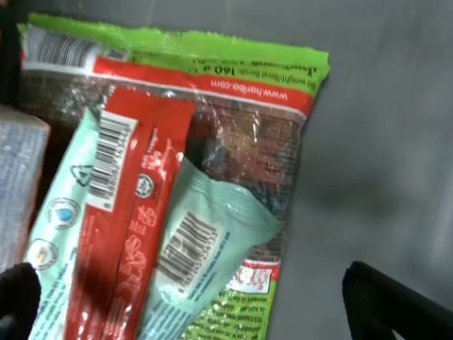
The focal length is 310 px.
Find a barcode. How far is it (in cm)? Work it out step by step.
Location: (115, 127)
Edges: (94, 206), (119, 115)
Span in pixels = √((119 − 94)² + (206 − 115)²) = 94 px
Actual span ≈ 3.3 cm
Depth = focal length × actual span ÷ span in pixels = 310 × 3.3 ÷ 94 = 10.9 cm
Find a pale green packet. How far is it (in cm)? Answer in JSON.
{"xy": [51, 254], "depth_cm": 11.7}
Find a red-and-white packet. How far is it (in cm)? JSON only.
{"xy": [134, 110], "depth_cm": 10.7}
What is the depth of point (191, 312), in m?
0.112
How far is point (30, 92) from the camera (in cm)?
13.8
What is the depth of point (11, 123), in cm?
10.5
